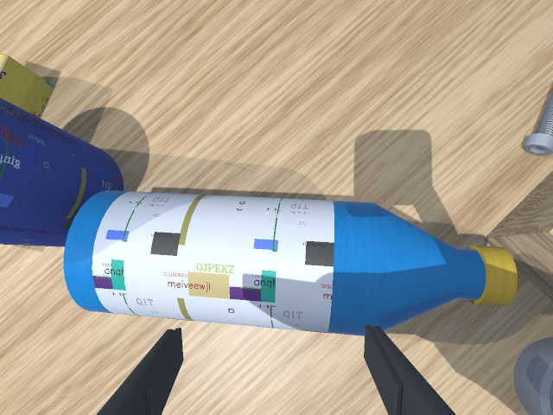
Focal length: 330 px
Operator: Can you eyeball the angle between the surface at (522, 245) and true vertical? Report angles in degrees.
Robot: 0 degrees
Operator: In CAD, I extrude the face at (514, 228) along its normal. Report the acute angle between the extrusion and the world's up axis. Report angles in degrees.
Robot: 90 degrees
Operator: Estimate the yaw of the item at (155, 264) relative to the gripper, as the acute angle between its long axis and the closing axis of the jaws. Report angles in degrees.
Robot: 4 degrees
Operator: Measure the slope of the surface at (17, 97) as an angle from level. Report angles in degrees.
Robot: 90 degrees
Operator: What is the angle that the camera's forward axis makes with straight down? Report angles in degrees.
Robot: 10 degrees
